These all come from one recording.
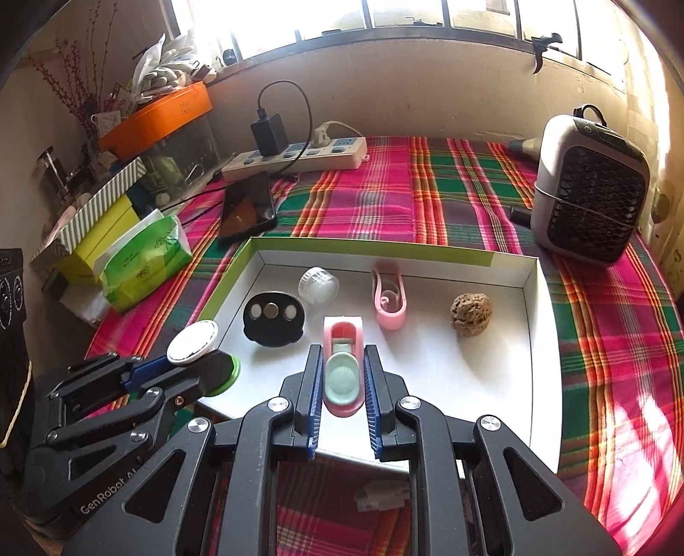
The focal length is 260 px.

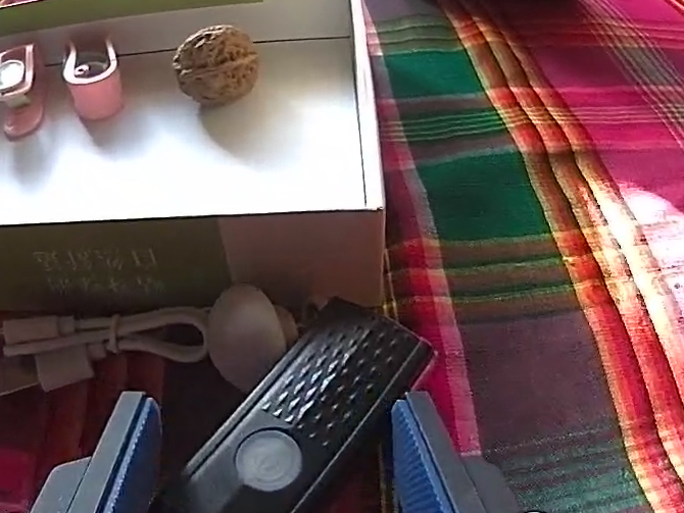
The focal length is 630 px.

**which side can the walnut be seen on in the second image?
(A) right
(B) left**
B

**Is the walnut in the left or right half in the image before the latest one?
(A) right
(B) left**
A

